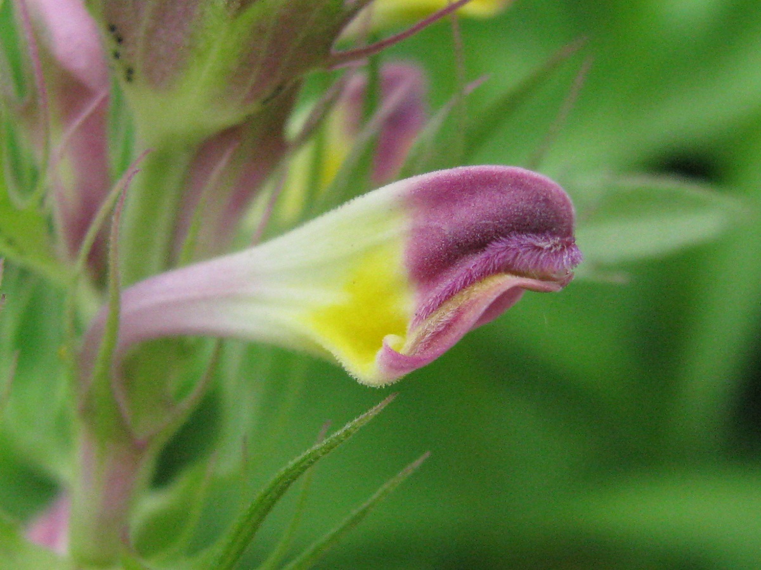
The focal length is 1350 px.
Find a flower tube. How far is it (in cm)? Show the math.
Position in the image: (375, 273)
Edge pixels: (86, 341), (573, 223)
Apparent size = sqrt((573 - 86)**2 + (341 - 223)**2) = 501 px
Real size ~ 2.1 cm
Distance = focal length * real size / apparent size = 1350 * 2.1 / 501 = 5.7 cm
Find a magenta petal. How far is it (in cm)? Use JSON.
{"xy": [456, 322], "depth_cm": 5.5}
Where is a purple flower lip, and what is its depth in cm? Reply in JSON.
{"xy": [490, 233], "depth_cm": 5.7}
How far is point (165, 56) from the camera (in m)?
0.059
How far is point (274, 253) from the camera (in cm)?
6.0
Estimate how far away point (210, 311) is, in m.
0.062
